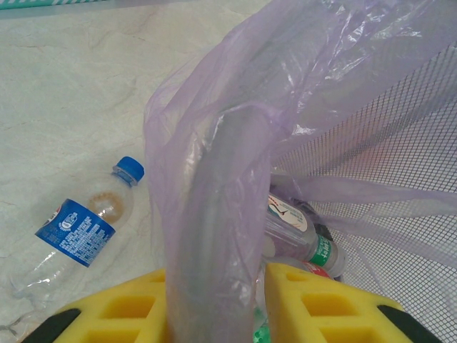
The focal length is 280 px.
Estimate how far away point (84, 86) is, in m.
0.35
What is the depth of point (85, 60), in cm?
35.8
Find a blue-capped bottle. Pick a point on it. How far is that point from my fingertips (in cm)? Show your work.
Where the fingertips would meet: pixel (226, 278), depth ≈ 9.3 cm
Blue-capped bottle: pixel (72, 237), depth ≈ 24.5 cm
Forward = object depth - fingertip depth = 24.5 - 9.3 = 15.2 cm
Right of the fingertips ≈ -13.5 cm
Down from the fingertips ≈ 2.2 cm
Distance = √(forward² + right² + down²) = √(15.2² + (-13.5)² + 2.2²) = 20.4 cm
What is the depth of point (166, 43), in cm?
40.1
